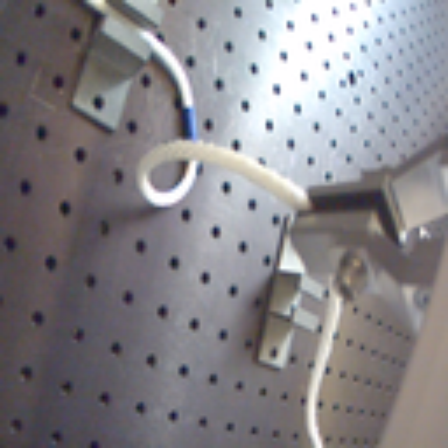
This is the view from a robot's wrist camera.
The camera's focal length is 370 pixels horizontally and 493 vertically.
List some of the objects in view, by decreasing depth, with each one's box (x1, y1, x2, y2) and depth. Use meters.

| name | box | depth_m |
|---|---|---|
| gray metal bracket | [259, 231, 326, 368] | 0.259 |
| gray metal bracket | [74, 0, 161, 130] | 0.188 |

